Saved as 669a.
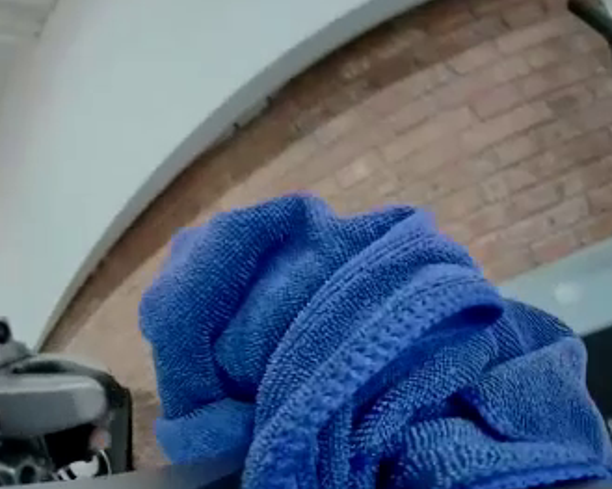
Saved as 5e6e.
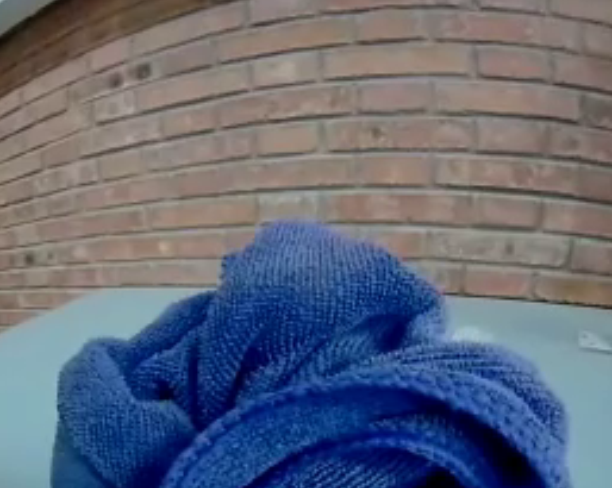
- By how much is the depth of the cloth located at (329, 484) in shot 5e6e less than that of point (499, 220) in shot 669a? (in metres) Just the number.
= 0.487
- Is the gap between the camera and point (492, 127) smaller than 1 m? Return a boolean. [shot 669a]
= True
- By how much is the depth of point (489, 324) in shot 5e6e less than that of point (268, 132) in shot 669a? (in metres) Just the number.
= 0.319
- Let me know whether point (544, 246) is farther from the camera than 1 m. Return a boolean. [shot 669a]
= False
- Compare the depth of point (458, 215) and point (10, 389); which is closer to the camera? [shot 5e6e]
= point (10, 389)
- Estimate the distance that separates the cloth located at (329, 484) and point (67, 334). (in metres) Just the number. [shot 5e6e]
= 0.595
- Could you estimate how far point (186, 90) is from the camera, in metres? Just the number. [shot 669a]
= 0.698
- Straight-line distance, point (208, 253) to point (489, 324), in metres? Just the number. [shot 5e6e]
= 0.523
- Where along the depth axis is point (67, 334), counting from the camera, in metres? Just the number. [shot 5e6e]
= 0.508
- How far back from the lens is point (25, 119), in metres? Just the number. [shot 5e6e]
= 0.804
